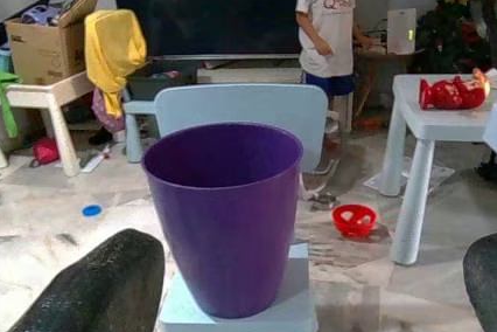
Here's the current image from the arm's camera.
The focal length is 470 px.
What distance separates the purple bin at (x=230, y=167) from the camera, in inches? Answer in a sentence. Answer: The purple bin at (x=230, y=167) lies at roughly 38.9 in from the camera.
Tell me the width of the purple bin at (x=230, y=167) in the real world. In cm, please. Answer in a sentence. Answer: The purple bin at (x=230, y=167) has a width of 24.2 cm.
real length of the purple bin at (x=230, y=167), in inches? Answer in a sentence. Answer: The physical length of the purple bin at (x=230, y=167) comes to roughly 14.8 in.
